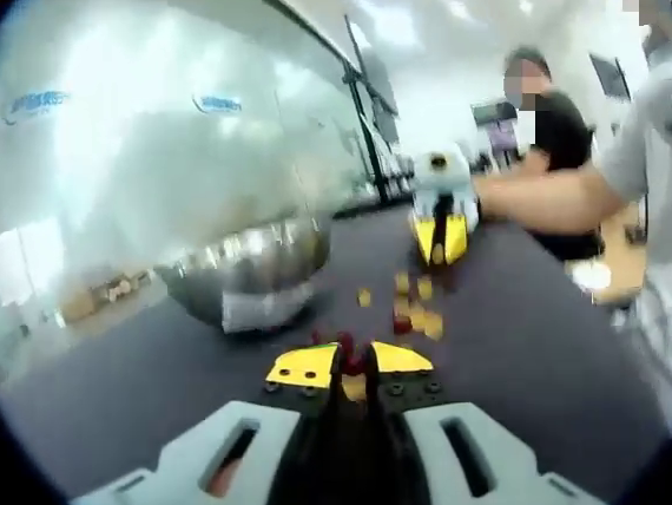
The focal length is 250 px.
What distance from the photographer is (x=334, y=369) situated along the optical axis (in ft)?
0.30

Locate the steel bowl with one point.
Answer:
[249, 276]

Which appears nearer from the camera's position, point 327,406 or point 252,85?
point 327,406

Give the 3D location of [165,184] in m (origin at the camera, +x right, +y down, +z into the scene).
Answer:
(-0.471, -0.181, 0.551)

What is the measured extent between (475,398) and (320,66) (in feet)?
6.90

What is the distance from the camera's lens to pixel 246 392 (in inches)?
7.02

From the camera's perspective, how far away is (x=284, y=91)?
1105mm

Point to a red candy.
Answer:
(344, 349)

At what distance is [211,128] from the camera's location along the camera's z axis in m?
0.69

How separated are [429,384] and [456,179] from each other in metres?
0.30

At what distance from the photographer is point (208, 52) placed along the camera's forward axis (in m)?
0.62

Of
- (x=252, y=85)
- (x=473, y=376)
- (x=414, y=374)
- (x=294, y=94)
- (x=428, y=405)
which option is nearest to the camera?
(x=428, y=405)

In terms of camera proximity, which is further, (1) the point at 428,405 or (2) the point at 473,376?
(2) the point at 473,376

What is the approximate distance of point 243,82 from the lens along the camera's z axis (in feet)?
2.70

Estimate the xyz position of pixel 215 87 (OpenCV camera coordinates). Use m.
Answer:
(-0.450, -0.594, 0.686)

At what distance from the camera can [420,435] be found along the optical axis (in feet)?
0.17

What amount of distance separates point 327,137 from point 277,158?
25.03 inches

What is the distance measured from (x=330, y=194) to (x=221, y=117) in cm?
86.3

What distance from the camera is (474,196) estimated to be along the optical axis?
30.8 centimetres
